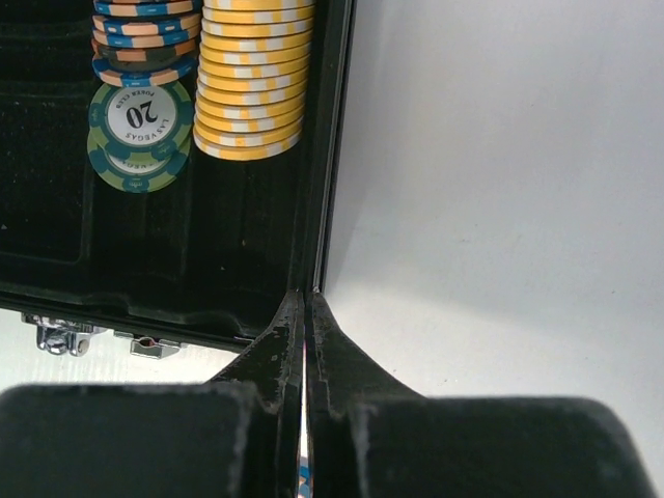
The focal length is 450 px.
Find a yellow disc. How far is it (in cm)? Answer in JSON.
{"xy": [279, 56], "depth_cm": 15.2}
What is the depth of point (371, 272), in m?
0.18
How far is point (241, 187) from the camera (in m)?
0.18
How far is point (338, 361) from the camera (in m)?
0.09
